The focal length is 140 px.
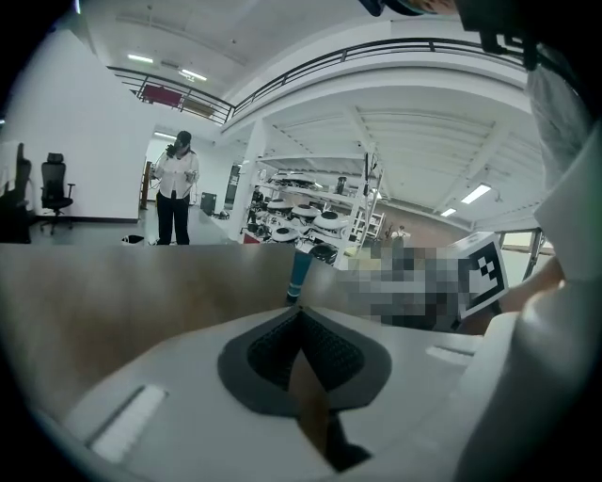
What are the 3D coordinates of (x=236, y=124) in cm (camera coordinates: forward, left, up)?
(266.8, 149.7, 271.9)

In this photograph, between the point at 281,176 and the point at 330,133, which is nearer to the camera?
the point at 281,176

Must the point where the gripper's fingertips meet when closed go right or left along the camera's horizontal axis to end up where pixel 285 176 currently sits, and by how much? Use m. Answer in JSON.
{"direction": "left", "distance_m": 0.214}

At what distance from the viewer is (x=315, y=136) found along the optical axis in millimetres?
2739

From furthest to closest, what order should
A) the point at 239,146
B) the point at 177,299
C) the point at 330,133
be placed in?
the point at 239,146 → the point at 330,133 → the point at 177,299

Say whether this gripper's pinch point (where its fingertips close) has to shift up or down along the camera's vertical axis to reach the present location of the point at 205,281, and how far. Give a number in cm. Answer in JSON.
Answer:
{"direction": "down", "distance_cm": 3.4}

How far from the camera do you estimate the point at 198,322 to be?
0.164m

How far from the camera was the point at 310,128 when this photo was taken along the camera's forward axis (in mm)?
2435

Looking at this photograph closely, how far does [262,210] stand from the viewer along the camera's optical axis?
79.00 inches

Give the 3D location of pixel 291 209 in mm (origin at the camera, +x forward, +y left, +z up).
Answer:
(1939, 119, 413)

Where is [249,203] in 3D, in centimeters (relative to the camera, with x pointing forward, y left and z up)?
(244.9, 90.3, 64.0)

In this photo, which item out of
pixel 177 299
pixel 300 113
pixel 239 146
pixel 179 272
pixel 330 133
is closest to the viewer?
pixel 177 299

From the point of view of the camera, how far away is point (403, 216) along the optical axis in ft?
14.322

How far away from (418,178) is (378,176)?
8.313 feet

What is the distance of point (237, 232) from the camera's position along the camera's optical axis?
244.4cm

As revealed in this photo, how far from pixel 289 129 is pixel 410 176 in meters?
3.180

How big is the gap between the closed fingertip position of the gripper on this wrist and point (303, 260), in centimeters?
16.0

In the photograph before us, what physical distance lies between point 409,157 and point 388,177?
1491 millimetres

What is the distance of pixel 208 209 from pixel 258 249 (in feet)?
17.286

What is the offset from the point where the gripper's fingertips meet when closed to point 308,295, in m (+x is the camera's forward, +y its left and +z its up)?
(0.217, -0.012, -0.081)

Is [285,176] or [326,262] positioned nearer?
[326,262]

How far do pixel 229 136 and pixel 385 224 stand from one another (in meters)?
5.688

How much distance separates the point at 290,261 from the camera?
1.662 ft

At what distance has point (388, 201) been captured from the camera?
15.228 ft

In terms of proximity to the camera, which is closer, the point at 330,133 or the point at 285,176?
the point at 285,176

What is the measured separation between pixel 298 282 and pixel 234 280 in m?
0.147

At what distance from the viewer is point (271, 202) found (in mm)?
1961
